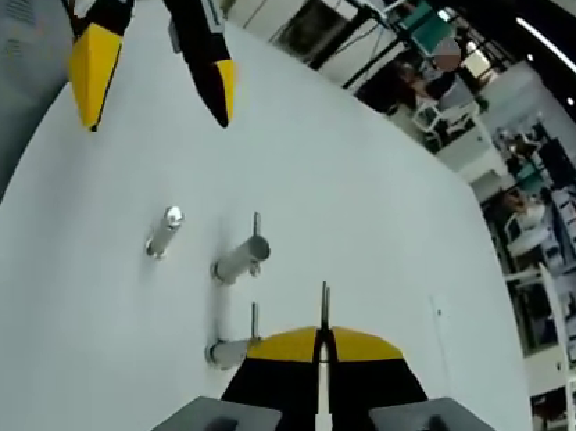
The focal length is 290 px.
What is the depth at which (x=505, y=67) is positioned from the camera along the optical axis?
12.632 feet

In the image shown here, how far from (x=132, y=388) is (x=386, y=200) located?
456 millimetres

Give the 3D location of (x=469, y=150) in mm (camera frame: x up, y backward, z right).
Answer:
(721, -2821, 2044)

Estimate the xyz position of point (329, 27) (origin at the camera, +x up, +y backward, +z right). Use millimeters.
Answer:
(1550, -2055, 321)

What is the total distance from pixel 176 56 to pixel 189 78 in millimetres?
47

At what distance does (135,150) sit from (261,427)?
26.3cm

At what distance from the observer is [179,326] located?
207 millimetres

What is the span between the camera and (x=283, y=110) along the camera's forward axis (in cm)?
42.5

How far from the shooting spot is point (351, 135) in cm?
52.0

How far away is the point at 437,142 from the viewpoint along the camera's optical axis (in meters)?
3.232

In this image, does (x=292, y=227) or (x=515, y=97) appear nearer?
(x=292, y=227)

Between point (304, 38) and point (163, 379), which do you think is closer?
point (163, 379)

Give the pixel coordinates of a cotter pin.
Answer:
(324, 315)

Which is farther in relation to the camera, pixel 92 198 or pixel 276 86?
pixel 276 86

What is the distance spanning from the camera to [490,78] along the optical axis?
4.053 m

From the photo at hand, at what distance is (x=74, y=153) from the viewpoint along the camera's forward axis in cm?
20.7

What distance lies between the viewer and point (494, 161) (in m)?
2.807

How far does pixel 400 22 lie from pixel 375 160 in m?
1.556
